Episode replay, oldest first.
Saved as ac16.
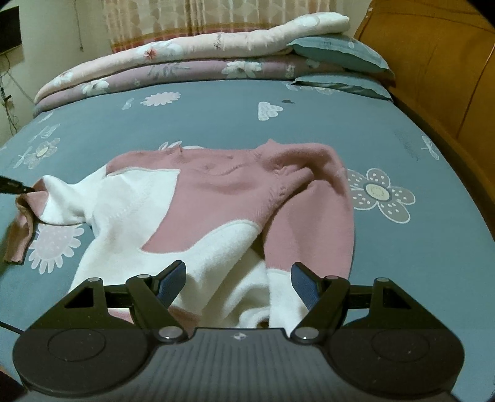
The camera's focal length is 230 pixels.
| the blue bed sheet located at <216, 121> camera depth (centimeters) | 53 |
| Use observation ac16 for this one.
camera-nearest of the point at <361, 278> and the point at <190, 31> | point at <361, 278> |
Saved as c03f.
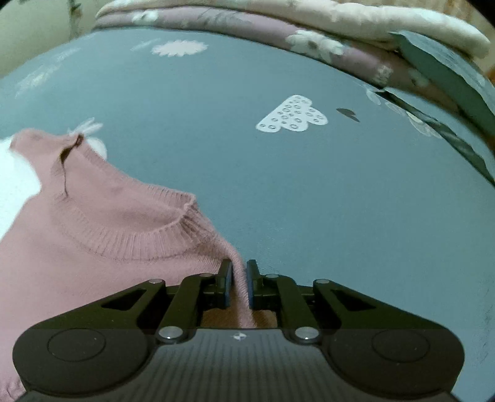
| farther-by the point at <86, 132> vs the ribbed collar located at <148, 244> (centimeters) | 8 |
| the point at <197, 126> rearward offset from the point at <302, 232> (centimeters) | 7 |
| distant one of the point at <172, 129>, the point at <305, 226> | point at <172, 129> |
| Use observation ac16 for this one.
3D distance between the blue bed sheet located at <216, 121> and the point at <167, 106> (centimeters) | 22 |
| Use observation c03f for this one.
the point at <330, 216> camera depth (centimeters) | 19 |
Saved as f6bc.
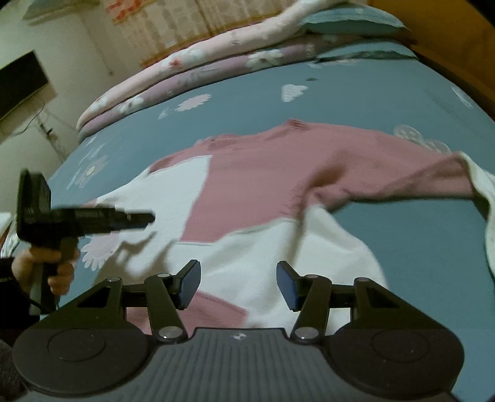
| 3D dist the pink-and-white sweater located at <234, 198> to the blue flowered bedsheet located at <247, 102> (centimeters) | 38 |
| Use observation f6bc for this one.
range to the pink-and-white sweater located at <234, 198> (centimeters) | 33 |
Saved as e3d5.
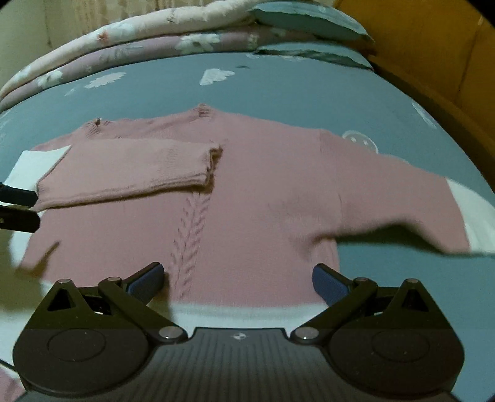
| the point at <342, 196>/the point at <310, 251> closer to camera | point at <310, 251> |
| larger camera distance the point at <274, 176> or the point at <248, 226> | point at <274, 176> |
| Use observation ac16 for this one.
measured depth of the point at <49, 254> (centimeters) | 28 |
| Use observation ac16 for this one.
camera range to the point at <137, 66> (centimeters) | 83 |
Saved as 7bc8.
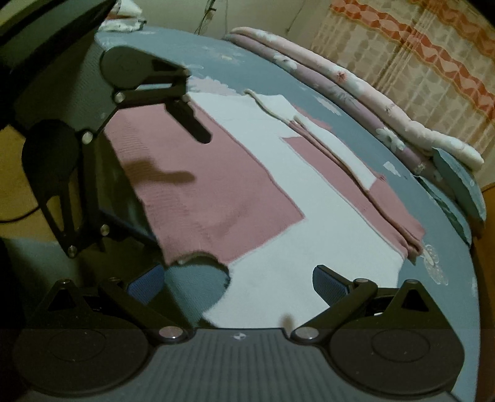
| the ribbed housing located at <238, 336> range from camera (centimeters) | 6 |
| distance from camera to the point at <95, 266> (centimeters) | 15 |
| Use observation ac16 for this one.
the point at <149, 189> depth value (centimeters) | 36 |
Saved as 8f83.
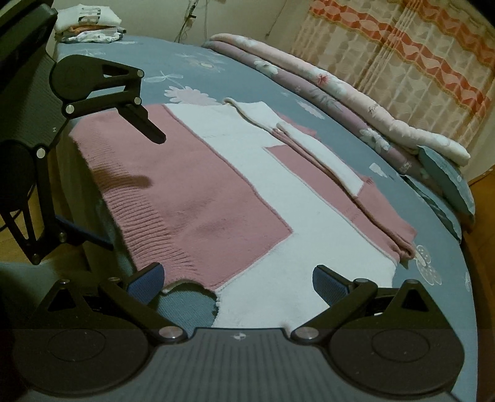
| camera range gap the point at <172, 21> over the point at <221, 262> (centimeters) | 124 |
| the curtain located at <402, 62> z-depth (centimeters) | 148 |
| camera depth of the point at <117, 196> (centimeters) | 19 |
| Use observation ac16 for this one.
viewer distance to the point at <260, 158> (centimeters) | 40 |
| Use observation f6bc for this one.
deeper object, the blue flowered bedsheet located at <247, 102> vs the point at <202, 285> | blue flowered bedsheet located at <247, 102> |
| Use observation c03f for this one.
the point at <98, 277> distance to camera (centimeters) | 13 |
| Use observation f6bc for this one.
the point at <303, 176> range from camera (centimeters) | 31 |
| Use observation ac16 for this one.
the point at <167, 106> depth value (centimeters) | 63 |
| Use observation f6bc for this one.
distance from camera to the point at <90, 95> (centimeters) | 178 |
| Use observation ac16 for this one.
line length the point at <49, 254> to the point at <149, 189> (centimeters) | 21 |
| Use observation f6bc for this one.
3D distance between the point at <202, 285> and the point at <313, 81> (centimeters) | 61 |
